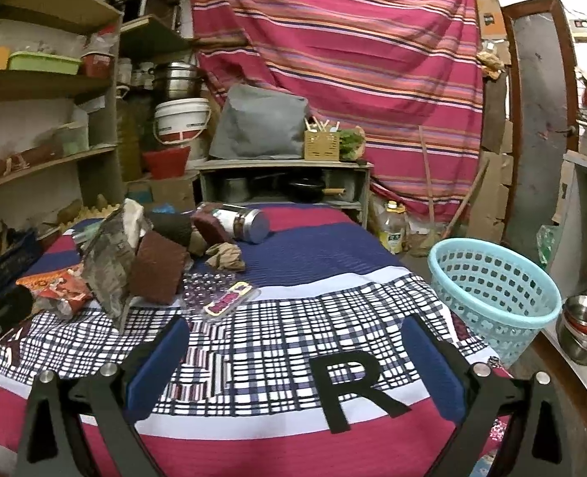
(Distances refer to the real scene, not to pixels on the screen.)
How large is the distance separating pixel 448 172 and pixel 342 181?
89.9 cm

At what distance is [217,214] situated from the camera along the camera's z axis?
17.57 inches

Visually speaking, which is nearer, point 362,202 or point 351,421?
point 351,421

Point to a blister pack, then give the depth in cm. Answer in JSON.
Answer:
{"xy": [230, 300], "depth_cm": 28.2}

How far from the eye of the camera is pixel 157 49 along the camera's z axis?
1004mm

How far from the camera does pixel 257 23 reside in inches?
41.84

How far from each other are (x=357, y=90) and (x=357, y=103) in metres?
0.079

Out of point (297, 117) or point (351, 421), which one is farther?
point (297, 117)

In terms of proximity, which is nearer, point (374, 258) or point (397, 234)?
point (374, 258)

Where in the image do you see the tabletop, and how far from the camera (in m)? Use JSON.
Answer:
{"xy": [275, 349], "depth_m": 0.222}

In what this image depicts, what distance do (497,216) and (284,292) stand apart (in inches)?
73.24

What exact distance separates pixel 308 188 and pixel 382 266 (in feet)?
2.673

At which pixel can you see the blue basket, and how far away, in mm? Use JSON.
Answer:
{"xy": [497, 300], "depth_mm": 384}

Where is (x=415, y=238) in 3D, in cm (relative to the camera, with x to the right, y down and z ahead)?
(78.3, 0.0, 152.0)

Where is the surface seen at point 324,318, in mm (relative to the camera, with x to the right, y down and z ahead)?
(33, 84, 258)

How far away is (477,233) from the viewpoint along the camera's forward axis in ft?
5.180

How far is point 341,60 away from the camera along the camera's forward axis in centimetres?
119.1

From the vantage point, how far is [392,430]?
138mm

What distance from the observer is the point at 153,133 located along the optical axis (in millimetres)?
1136

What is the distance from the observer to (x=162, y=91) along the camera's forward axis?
103.9cm
